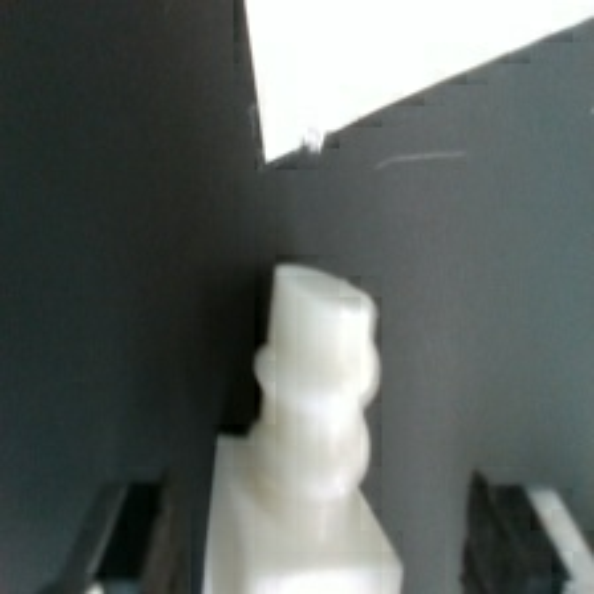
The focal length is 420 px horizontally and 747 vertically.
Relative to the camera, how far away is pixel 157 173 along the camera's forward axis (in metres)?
0.085

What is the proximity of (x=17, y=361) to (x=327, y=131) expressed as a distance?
0.068 m

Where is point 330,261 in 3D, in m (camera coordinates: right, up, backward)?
(0.007, 0.004, -0.100)

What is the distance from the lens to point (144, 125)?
0.272 ft

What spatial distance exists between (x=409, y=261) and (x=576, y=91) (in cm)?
5.8

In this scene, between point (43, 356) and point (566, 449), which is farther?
point (566, 449)

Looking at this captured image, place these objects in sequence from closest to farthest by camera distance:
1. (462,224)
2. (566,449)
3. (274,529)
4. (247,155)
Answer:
(274,529)
(247,155)
(462,224)
(566,449)

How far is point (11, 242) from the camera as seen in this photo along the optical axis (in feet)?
0.256

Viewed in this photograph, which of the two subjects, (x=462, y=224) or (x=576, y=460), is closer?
(x=462, y=224)

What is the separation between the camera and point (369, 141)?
0.325 feet

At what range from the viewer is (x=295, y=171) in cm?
9.4

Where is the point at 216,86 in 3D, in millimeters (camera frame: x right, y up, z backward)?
(-17, 24, -86)

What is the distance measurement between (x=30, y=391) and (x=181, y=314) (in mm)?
30

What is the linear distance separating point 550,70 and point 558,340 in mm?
46

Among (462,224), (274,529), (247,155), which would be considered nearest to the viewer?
(274,529)

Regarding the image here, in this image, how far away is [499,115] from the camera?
0.110 metres

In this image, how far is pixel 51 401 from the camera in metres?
0.084

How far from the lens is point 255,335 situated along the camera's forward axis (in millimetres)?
96

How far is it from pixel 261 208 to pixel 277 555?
0.043 m

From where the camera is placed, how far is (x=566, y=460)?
5.35 inches

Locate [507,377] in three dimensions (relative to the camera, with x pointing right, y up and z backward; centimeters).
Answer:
(6.0, -1.4, -12.3)

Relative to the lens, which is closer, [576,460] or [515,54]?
[515,54]

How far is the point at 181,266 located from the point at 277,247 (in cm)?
2.1
